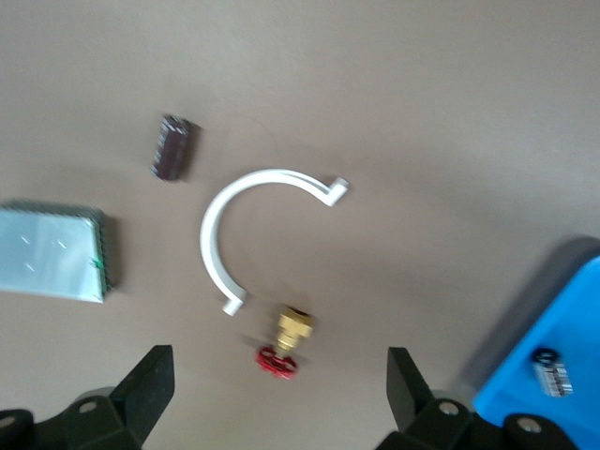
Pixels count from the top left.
(1) What is the distance that the fingertips are from the white curved plastic clip at (x=212, y=232)? Measure in cm. Spell it out.
Solution: Twenty-five centimetres.
